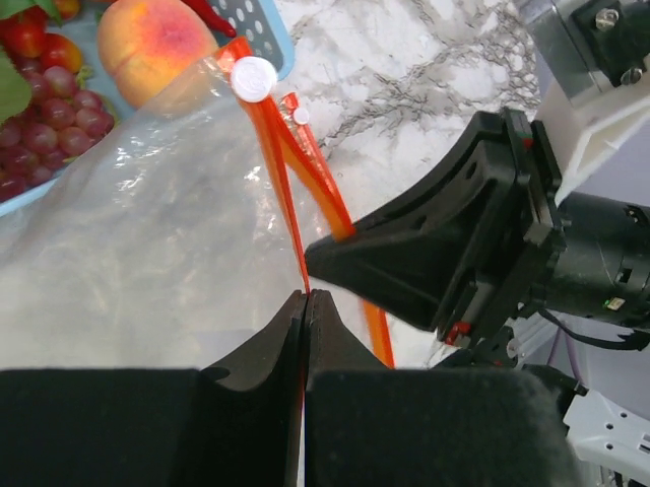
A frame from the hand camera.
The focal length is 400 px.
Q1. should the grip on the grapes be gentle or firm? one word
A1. Gentle

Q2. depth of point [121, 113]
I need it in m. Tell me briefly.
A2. Looking through the camera, point [121, 113] is about 0.296 m away.

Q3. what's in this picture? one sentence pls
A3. Black robot grippers are at the orange edges of a clear plastic bag on a marbled surface, with a light blue basket of fruit at the upper left.

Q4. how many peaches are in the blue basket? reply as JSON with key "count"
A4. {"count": 1}

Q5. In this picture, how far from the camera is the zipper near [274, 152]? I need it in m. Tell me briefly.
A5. In this image, the depth of the zipper near [274, 152] is roughly 0.162 m.

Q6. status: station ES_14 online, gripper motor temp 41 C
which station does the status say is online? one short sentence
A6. Station ES_14 is online.

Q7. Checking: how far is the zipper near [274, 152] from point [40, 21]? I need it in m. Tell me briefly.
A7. From the zipper near [274, 152] to point [40, 21] it is 0.201 m.

